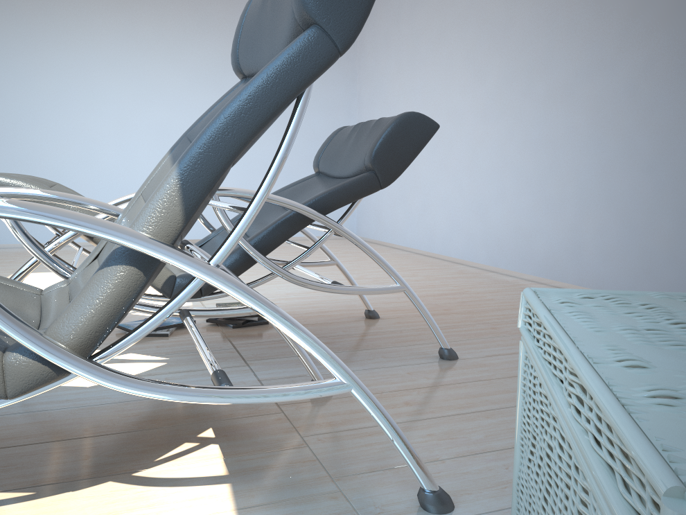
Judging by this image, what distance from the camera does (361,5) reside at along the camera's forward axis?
115 centimetres

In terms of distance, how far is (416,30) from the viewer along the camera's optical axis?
19.1 ft

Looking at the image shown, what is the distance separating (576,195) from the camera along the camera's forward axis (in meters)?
3.91

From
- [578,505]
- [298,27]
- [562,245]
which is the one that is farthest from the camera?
[562,245]

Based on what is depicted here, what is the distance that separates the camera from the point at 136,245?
3.38ft

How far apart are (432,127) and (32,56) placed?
5.27m

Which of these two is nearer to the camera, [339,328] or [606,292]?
[606,292]

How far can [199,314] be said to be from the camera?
72.5 inches

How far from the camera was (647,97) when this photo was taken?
3368 mm

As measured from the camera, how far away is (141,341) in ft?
8.68

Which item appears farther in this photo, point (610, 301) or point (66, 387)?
point (66, 387)

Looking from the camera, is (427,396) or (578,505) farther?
(427,396)

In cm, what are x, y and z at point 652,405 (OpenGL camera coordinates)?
(26, -12, -51)

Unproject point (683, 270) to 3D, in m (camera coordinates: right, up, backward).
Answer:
(1.76, -0.07, -3.20)

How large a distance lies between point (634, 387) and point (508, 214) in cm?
415

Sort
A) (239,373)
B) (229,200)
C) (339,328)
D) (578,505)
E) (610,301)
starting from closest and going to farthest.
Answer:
(578,505), (610,301), (239,373), (339,328), (229,200)

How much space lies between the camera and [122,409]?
73.2 inches

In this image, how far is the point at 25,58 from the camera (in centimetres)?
602

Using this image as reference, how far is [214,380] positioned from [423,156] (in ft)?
15.9

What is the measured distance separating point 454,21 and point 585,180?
212cm

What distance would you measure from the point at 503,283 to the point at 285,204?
8.32 ft

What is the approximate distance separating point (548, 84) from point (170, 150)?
3.18m

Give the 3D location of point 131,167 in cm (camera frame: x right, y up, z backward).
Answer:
(-224, 95, -648)
